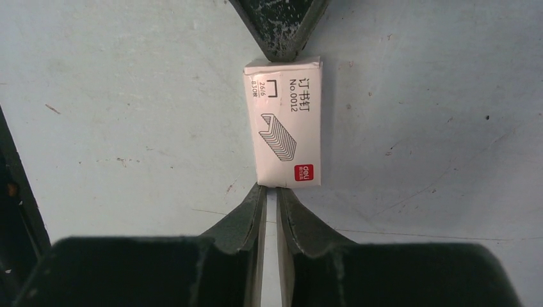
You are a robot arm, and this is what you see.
Checking: how far is the box at (282,83) from my camera right now in millimetres?
Answer: about 106 mm
From end to end, how long is the box at (282,83) in millimetres?
Answer: about 54 mm
The box at (282,83) — how wide is it in reality in millimetres?
Answer: about 29 mm
